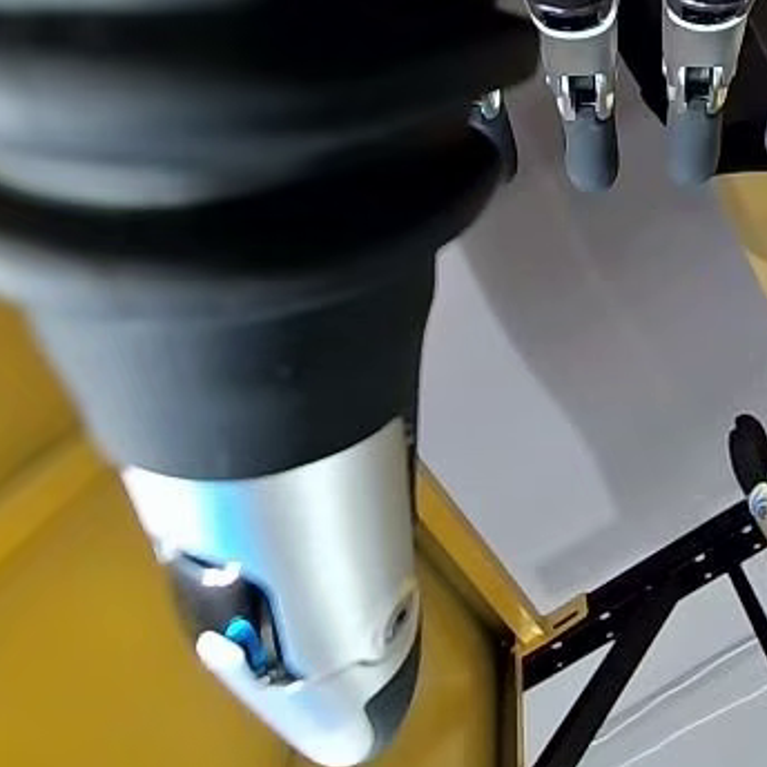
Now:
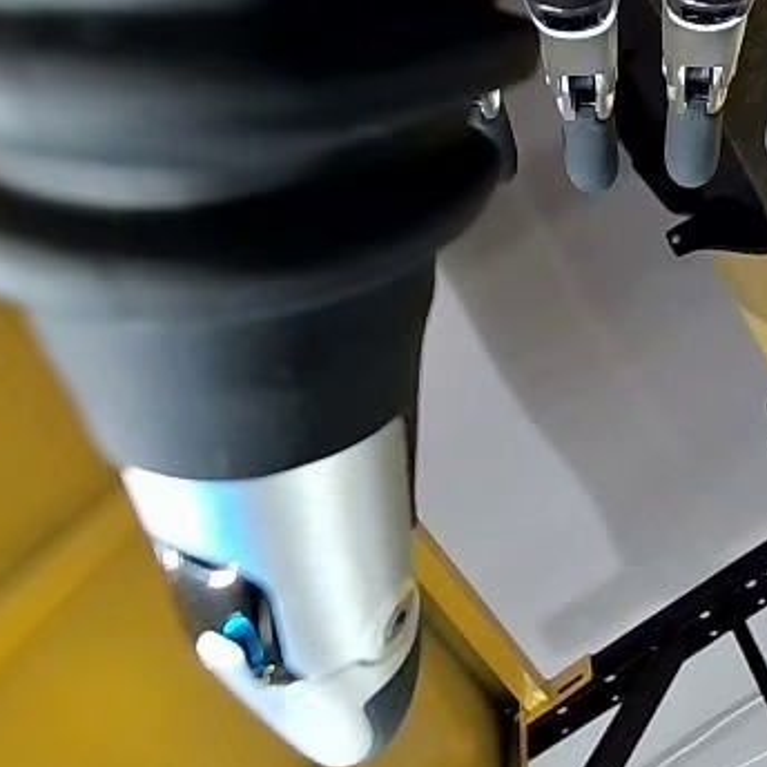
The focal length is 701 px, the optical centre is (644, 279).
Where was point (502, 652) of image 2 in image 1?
[500, 587]
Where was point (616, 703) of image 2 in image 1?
[610, 640]
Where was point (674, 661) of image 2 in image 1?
[667, 602]
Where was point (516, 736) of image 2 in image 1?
[512, 668]
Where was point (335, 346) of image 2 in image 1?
on the gripper
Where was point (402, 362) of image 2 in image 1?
on the gripper
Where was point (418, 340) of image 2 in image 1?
on the gripper
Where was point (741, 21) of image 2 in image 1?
on the gripper
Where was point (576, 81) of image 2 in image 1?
on the gripper
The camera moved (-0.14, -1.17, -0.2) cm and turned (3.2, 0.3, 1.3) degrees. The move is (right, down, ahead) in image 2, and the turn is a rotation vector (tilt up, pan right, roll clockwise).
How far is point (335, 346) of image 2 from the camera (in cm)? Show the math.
In image 1: it moves with the camera, so can't triangulate
Estimated depth: about 6.0 cm
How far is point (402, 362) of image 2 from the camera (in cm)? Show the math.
In image 1: it moves with the camera, so can't triangulate
Estimated depth: about 6.8 cm
